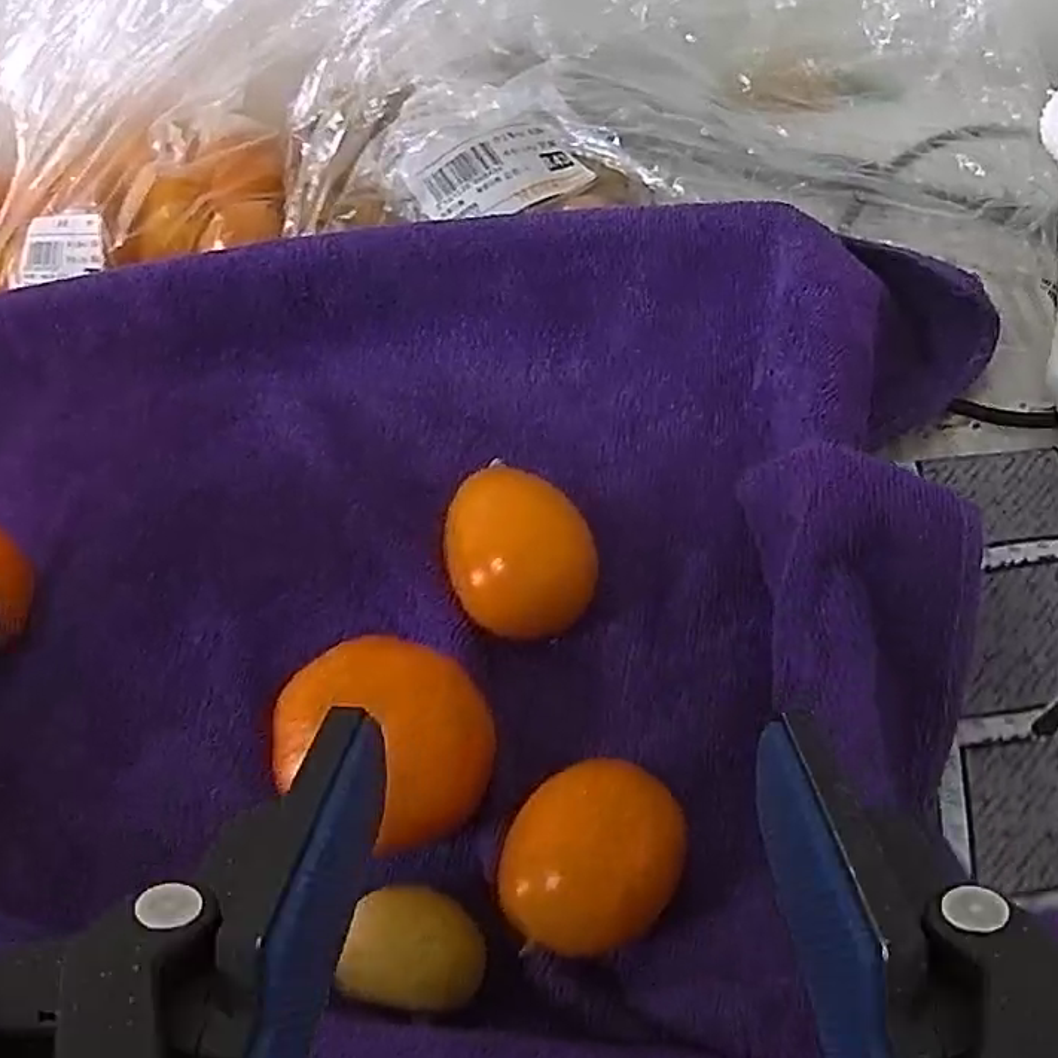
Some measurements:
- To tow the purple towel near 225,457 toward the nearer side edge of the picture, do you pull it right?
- No
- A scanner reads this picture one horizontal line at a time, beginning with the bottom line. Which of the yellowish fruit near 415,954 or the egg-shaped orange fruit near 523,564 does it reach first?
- The yellowish fruit
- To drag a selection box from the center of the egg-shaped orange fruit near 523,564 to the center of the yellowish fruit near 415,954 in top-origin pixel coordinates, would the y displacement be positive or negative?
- Positive
